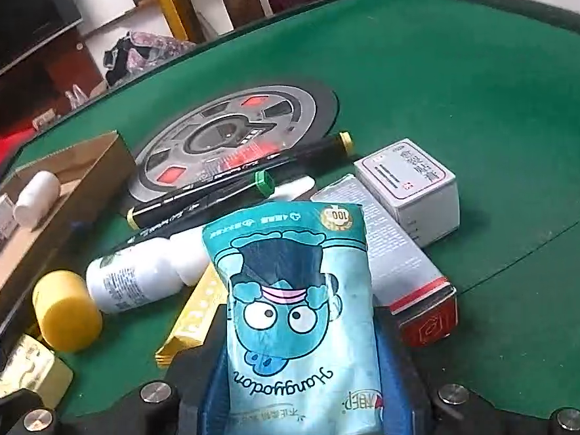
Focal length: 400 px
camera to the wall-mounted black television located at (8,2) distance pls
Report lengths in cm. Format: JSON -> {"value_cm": 154.1}
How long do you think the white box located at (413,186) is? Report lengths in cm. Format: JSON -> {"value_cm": 5.5}
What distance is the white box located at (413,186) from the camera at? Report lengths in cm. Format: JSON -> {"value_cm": 18.0}
